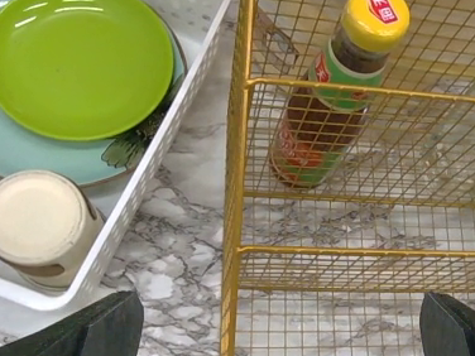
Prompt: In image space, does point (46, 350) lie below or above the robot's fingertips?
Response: below

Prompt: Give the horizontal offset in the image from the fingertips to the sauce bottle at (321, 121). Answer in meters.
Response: right 0.019 meters

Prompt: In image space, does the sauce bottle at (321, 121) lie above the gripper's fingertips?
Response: yep

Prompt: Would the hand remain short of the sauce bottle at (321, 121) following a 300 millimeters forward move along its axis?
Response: nope

